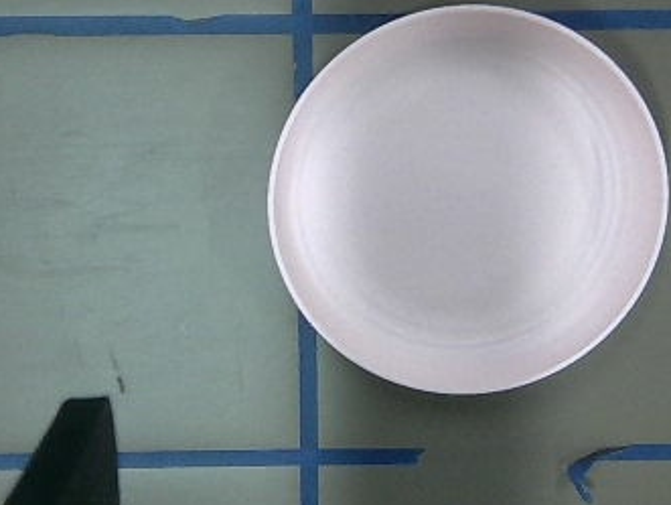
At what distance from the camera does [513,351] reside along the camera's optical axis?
499mm

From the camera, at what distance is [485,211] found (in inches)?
19.26

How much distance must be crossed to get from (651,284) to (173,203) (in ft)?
0.840

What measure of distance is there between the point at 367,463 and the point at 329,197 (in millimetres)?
156

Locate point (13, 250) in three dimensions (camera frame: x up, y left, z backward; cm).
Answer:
(0.1, 16.8, -49.6)

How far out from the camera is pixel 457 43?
1.501 feet

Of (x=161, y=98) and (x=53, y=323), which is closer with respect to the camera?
(x=161, y=98)

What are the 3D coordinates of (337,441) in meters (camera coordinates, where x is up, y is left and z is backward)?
(-0.103, -0.001, -0.531)

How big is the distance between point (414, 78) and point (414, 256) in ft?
0.305

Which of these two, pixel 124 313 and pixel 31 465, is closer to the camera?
pixel 31 465

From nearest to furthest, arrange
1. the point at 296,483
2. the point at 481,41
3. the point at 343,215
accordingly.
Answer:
the point at 481,41
the point at 343,215
the point at 296,483

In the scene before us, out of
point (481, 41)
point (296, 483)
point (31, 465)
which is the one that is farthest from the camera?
point (296, 483)

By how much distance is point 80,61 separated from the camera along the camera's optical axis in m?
0.468

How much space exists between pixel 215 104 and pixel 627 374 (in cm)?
26.4

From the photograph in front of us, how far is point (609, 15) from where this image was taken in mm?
466

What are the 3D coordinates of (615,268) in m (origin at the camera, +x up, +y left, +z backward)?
(-0.008, -0.142, -0.485)

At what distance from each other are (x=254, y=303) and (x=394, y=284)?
7.5cm

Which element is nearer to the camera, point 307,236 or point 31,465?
point 31,465

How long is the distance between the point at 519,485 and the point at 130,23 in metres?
0.327

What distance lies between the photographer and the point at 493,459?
0.536 metres

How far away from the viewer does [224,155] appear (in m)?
0.483

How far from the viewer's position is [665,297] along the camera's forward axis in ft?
1.672

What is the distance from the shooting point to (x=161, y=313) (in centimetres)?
50.7
